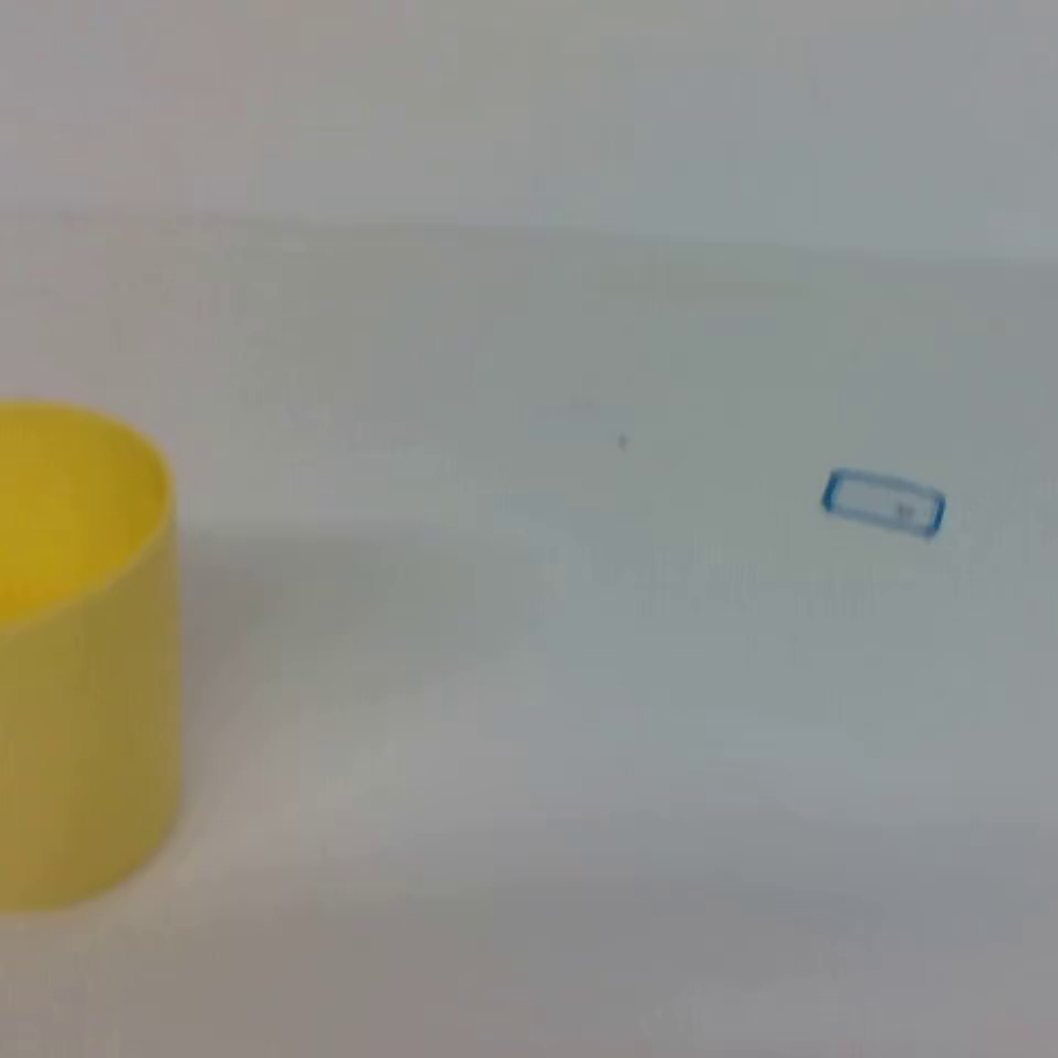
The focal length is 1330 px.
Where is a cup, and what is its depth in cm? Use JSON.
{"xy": [76, 662], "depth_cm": 25.6}
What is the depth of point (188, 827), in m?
0.311
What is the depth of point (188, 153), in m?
0.538
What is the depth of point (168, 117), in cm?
53.0
